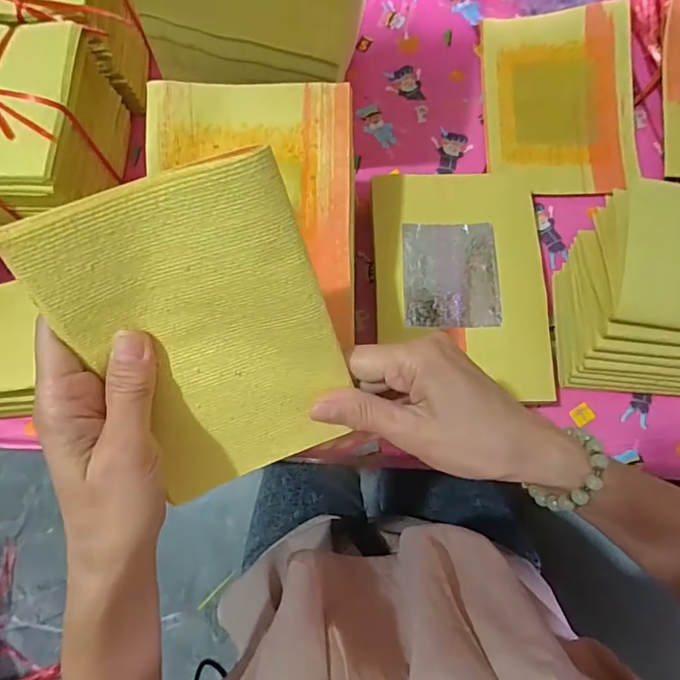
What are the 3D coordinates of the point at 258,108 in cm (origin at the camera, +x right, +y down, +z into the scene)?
(-6.5, -18.5, 38.8)

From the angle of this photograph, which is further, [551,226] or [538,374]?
[551,226]

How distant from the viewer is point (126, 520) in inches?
8.56

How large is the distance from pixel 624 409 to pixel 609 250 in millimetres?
169

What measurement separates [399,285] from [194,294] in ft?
0.89

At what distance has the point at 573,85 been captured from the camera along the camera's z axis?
1.843 ft

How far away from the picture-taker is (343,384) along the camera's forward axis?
0.27m

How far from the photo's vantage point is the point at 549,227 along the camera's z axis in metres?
0.53

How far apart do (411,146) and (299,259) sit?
0.39 m

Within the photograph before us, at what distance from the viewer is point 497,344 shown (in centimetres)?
44.9

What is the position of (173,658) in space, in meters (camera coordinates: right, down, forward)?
(-0.371, 0.707, 1.093)

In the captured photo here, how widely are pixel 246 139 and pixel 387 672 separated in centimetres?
37.2

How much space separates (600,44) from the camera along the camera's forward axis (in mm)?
557

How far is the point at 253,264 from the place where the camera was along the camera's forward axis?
0.715 feet

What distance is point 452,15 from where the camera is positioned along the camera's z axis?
594 millimetres

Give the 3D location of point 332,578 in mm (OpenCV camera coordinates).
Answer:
(-5, 170, 349)

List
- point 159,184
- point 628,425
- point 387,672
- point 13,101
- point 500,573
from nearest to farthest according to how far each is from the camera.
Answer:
point 159,184
point 387,672
point 500,573
point 13,101
point 628,425

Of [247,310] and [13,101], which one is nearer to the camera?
[247,310]

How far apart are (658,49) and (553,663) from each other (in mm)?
638

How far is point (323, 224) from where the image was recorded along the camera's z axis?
373 millimetres

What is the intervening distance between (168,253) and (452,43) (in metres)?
0.53

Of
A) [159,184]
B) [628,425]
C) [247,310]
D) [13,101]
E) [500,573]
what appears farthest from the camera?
[628,425]

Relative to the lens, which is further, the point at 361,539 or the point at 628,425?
the point at 361,539
